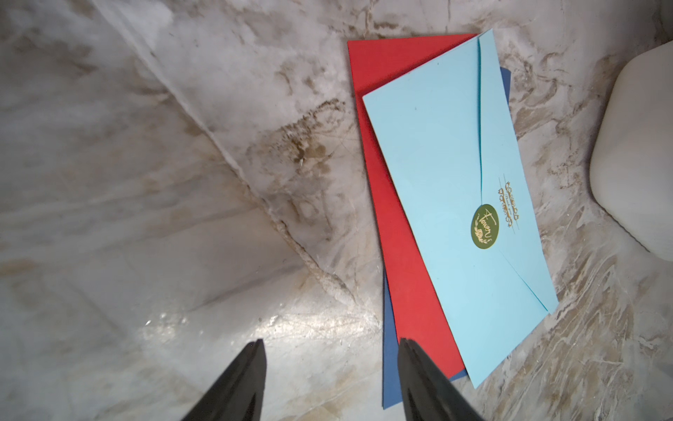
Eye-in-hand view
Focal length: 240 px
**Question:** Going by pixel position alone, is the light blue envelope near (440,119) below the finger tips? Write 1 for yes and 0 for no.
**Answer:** 0

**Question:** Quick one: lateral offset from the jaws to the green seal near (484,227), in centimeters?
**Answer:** 11.8 right

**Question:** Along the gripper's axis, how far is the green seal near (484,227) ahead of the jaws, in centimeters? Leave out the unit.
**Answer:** 9.7

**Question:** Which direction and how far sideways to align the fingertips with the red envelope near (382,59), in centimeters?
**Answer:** 2.9 right

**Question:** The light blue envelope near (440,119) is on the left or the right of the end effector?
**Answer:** right

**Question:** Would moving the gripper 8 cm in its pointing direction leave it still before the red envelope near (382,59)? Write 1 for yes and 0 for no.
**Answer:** 1

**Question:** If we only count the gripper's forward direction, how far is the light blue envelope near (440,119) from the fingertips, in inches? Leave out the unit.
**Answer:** 4.2

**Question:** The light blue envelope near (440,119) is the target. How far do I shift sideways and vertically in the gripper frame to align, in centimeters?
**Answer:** 7.2 right, 7.2 up

